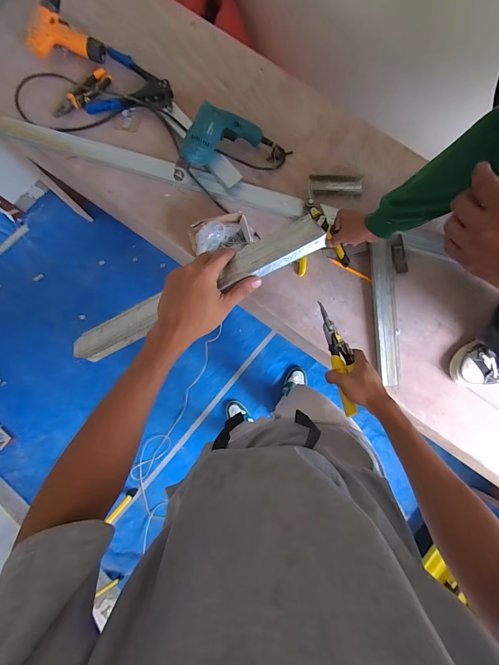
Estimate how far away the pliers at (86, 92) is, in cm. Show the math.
Opposite edges: (54, 116), (108, 73)
True size across the line of sight ≈ 19.8 cm
Size in the image = √((108 − 54)² + (116 − 73)²) = 69 px
Focal length ≈ 310 px
Depth = focal length × true size ÷ size in the image = 310 × 19.8 ÷ 69 = 89.0 cm
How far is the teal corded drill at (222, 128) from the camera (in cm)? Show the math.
Opposite edges: (184, 138), (263, 138)
True size across the line of sight ≈ 20.4 cm
Size in the image = 263 − 184 = 79 px
Depth = focal length × true size ÷ size in the image = 310 × 20.4 ÷ 79 = 80.1 cm
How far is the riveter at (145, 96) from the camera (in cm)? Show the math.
Opposite edges: (84, 105), (171, 105)
True size across the line of sight ≈ 24.9 cm
Size in the image = 171 − 84 = 87 px
Depth = focal length × true size ÷ size in the image = 310 × 24.9 ÷ 87 = 88.7 cm
